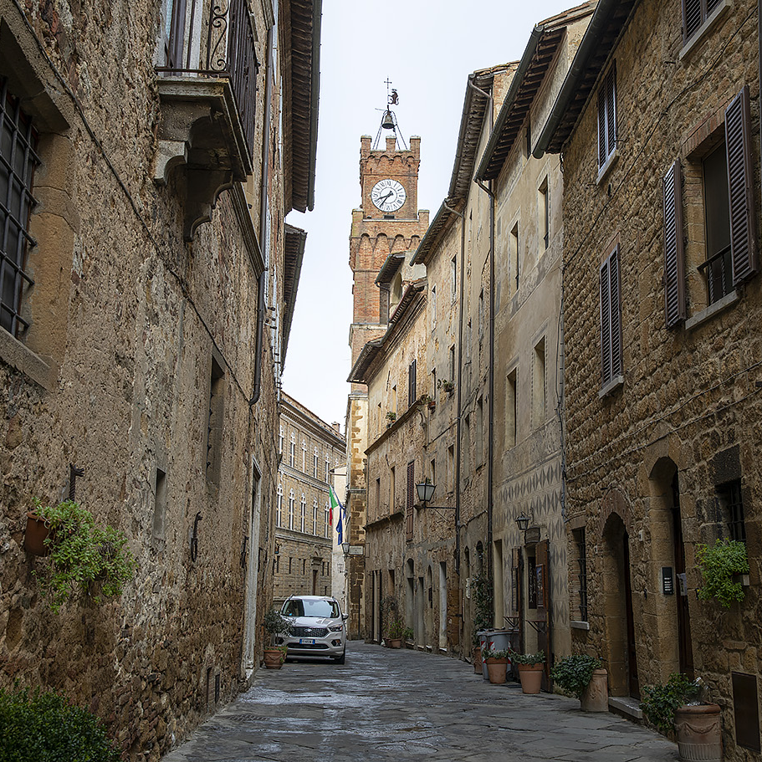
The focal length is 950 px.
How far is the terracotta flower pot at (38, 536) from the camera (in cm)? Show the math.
Edges: (38, 515), (34, 554)
Real size ~ 18.8 cm
Size in the image = sqrt((38 - 34)**2 + (554 - 515)**2) = 39 px
Distance from the camera = focal length * real size / size in the image = 950 * 18.8 / 39 = 457.9 cm
